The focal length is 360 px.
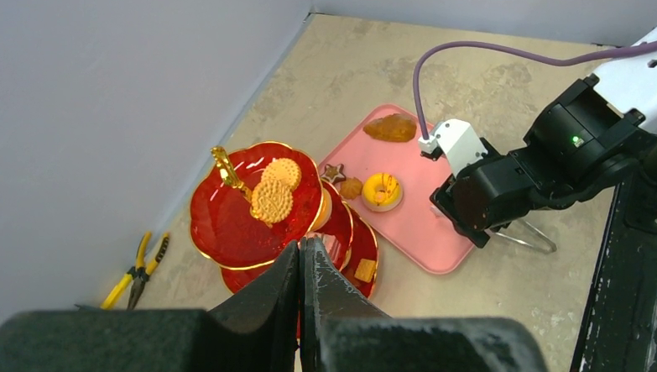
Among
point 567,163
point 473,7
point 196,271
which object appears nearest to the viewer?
point 567,163

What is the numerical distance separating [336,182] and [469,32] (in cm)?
44.2

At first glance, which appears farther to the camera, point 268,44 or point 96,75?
point 268,44

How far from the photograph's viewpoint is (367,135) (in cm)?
70.3

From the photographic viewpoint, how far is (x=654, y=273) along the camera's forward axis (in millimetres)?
475

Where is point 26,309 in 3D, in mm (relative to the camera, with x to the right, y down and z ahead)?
(-491, 200, 573)

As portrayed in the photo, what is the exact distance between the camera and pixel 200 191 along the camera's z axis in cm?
42.2

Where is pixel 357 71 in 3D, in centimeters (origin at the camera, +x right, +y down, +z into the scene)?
(6.2, -25.2, 79.7)

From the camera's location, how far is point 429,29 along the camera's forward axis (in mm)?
801

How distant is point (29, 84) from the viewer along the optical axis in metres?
0.499

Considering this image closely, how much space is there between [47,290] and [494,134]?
811 mm

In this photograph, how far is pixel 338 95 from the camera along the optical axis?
77.8 cm

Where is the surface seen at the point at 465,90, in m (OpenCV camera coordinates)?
(0.264, -0.185, 0.698)

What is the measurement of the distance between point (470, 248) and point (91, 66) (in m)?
0.653

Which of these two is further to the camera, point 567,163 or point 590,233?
point 590,233

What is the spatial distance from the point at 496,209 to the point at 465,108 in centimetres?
38.5

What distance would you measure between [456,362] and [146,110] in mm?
728

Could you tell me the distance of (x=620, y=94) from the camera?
0.970ft

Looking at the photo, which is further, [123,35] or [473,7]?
[473,7]

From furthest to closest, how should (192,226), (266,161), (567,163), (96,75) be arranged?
1. (96,75)
2. (266,161)
3. (192,226)
4. (567,163)

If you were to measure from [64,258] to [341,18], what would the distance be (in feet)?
2.568

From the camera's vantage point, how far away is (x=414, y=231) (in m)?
0.587

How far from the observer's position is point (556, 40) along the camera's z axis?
732 mm
